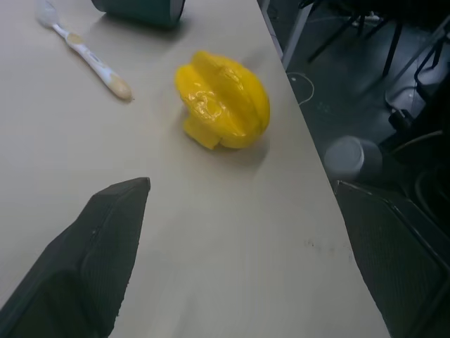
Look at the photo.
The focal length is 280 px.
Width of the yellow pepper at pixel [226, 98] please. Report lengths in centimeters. It measures about 6.9 centimeters.
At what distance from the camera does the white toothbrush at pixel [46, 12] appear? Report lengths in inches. Maybe 13.6 inches.
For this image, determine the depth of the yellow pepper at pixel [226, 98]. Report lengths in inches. Estimated at 9.6 inches.
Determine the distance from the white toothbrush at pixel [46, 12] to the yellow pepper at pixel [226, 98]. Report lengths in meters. 0.285 meters or so.
